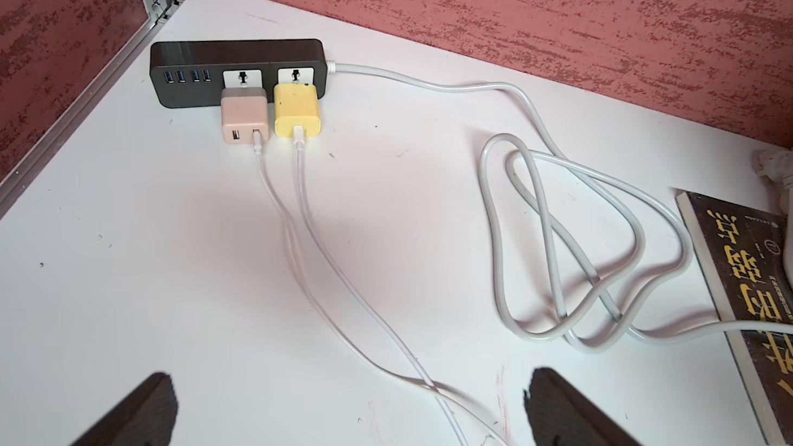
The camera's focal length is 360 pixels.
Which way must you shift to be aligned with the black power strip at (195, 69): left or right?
left
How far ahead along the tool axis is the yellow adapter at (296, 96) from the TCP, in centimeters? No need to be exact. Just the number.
28
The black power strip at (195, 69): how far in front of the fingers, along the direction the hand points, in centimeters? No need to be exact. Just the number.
27
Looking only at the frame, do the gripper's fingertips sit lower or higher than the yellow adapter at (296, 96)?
lower
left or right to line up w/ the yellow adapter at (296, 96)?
left
